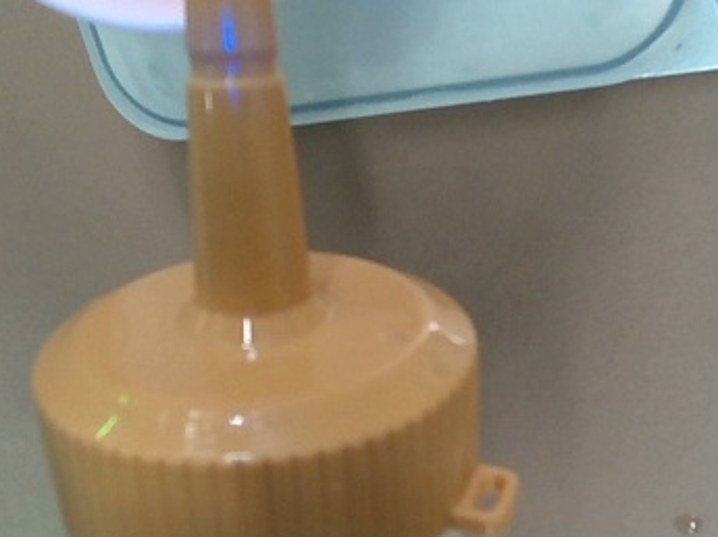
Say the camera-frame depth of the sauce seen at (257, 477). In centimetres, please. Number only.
7.4
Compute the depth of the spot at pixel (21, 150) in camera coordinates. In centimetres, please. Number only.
27.6
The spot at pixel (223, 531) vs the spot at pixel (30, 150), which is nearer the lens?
spot at pixel (223, 531)
